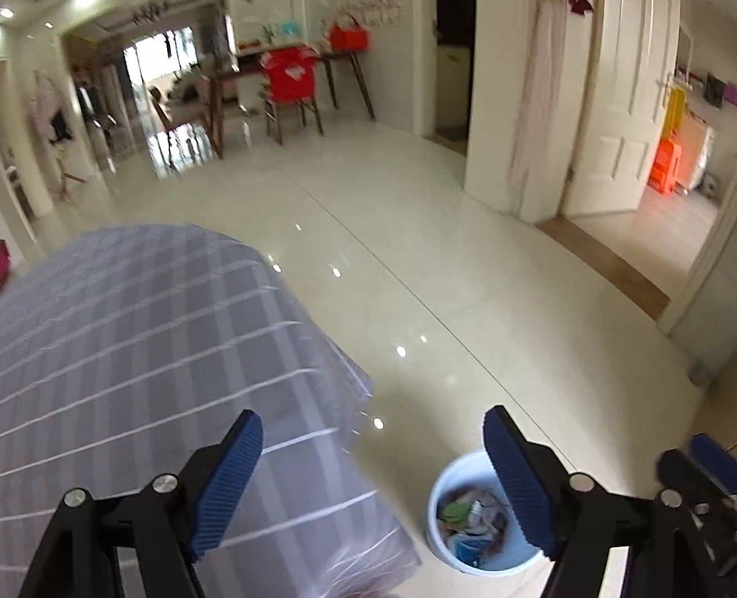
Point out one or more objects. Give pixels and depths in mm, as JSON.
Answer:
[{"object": "glossy tiled floor", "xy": [453, 262], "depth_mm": 1337}, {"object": "grey checked cloth", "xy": [133, 374], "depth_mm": 177}, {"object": "trash", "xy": [473, 525], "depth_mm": 581}]

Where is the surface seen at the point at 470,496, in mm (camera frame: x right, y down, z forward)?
(222, 424, 634)

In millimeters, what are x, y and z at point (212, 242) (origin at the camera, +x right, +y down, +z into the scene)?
(-137, -51, 280)

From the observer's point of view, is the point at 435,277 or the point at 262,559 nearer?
the point at 262,559

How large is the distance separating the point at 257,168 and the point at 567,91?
1.916 meters

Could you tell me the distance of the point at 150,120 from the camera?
3492 millimetres

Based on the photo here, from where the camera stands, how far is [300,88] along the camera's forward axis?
2249 mm

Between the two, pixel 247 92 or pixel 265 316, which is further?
pixel 247 92

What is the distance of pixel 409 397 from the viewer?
92.0 centimetres

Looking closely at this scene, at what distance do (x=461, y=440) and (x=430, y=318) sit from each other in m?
0.435

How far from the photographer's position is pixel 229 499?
0.075m

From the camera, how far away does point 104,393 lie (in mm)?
167

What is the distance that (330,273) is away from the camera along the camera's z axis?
4.293ft

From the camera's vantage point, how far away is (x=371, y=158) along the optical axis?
84.34 inches

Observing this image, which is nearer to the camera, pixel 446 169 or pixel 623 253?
pixel 623 253

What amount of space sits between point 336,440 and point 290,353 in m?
0.055

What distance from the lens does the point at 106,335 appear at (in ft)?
0.671

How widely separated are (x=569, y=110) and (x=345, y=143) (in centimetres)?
167.0
